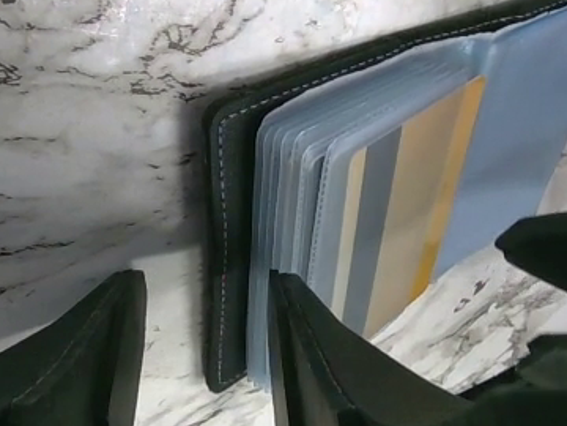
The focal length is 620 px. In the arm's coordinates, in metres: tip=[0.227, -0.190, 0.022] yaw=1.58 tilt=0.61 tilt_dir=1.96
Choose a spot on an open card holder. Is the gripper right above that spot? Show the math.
Open card holder: at (227, 218)
Where the gripper would land: (180, 258)
Error right in the picture ≈ 0.009 m
Error up in the picture ≈ 0.015 m
Picture right, in the arm's axes = (cos(yaw), sin(yaw)) = (cos(1.58), sin(1.58)) = (-0.009, 1.000)
Picture up, in the arm's axes = (-sin(yaw), cos(yaw)) = (-1.000, -0.009)
Move = error right × picture right + error up × picture up = 0.009 × (-0.009, 1.000) + 0.015 × (-1.000, -0.009) = (-0.015, 0.009) m
New position = tip + move = (0.227, -0.190) + (-0.015, 0.009) = (0.212, -0.181) m
Length of the move = √((-0.015)² + 0.009²) = 0.017 m
Lined up (within 0.02 m)? 0.017 < 0.02, so yes
